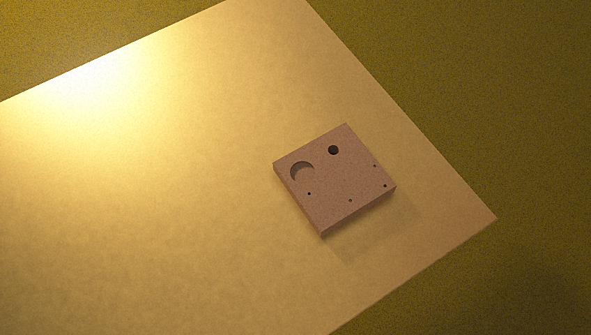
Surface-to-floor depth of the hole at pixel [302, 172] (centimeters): 0.7
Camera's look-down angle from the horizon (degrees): 63
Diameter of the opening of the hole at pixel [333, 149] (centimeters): 2.2
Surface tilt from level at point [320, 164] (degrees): 0
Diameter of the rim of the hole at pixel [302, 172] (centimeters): 4.8
